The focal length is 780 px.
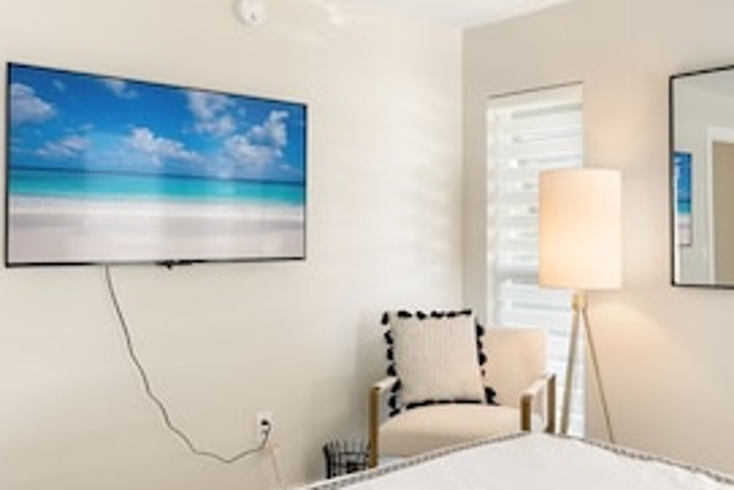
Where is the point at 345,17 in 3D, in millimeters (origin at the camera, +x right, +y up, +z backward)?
(-94, 1134, -3891)

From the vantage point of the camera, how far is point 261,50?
3618 millimetres

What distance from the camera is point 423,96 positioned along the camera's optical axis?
4.21 metres

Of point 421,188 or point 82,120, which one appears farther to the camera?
point 421,188

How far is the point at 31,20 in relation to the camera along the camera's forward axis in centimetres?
305

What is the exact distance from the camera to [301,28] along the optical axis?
374 centimetres

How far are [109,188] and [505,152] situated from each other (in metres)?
2.09

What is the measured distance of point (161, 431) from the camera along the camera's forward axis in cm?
339

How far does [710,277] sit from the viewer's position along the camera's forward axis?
3.24 m

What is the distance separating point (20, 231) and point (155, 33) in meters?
0.98

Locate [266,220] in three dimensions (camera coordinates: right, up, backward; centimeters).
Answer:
(-44, 11, -357)

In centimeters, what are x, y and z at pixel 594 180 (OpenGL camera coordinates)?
(102, 29, -340)

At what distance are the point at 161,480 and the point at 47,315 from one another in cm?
86

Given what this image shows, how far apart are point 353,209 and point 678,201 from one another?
1551 millimetres

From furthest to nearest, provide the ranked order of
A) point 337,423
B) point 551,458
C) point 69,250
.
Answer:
point 337,423
point 69,250
point 551,458

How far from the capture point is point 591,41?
12.2ft

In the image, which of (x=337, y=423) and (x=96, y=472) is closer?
(x=96, y=472)

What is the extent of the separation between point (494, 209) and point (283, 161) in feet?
4.19

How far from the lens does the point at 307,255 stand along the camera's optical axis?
3771mm

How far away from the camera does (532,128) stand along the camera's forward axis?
4114 millimetres

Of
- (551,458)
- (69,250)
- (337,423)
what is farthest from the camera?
(337,423)

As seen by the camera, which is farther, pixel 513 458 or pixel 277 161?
pixel 277 161

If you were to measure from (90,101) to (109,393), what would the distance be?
116 centimetres
